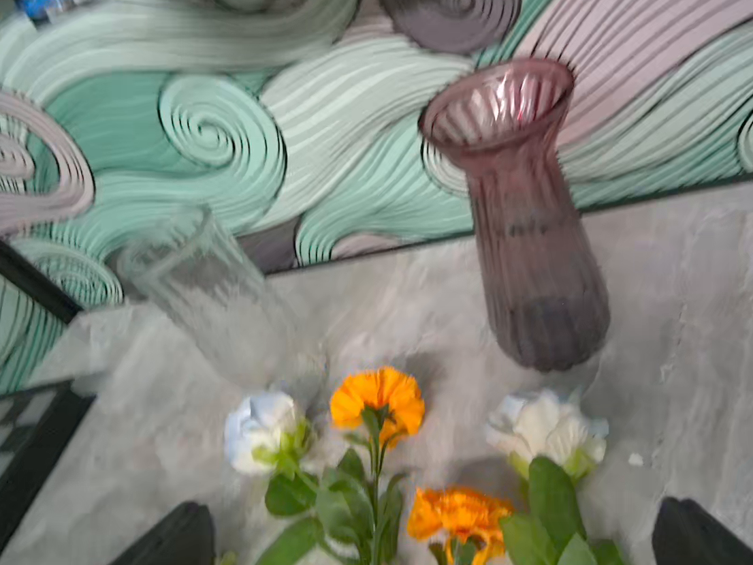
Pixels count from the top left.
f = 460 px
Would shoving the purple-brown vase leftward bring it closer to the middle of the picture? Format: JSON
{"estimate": "yes"}
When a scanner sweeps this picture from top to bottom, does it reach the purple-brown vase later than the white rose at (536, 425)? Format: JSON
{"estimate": "no"}
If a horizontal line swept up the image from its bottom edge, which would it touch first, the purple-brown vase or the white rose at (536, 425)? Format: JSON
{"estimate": "the white rose"}
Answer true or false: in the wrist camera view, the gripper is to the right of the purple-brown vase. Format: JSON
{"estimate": "false"}
